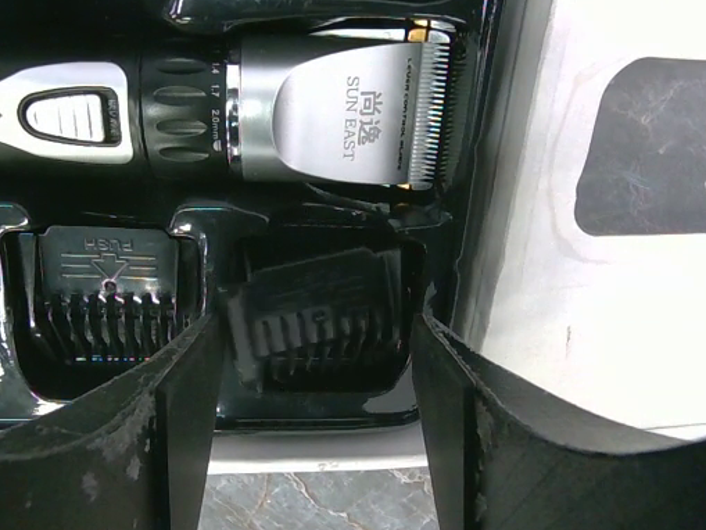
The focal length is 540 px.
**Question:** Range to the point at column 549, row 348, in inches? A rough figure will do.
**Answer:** The camera is 6 in from the point at column 549, row 348.

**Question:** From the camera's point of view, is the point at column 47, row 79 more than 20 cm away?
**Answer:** no

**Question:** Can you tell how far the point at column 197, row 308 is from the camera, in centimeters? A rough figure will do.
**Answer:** It's 15 cm away.

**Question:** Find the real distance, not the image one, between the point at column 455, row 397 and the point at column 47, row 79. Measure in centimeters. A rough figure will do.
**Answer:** I get 11 cm.

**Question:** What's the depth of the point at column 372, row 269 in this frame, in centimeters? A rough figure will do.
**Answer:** Roughly 15 cm from the viewpoint.

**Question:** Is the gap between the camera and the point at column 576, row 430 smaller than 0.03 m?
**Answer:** no

